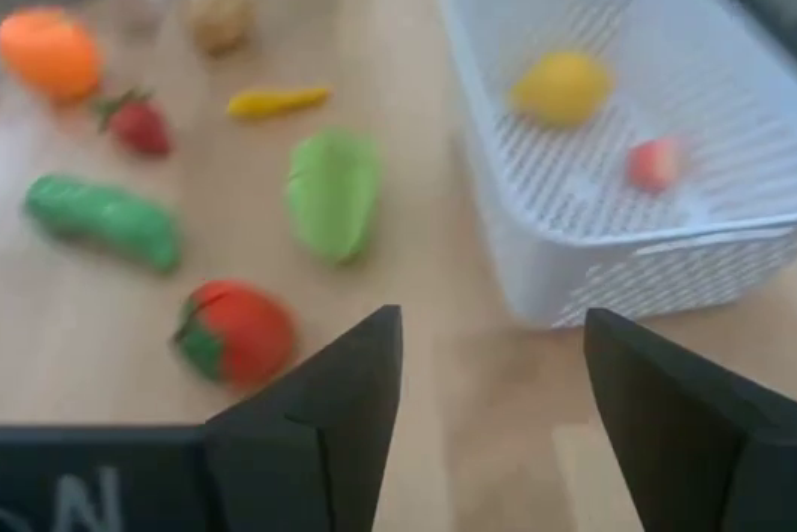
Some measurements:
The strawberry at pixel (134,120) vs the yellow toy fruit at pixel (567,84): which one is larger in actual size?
the yellow toy fruit

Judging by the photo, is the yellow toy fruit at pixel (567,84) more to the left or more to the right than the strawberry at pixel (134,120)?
right

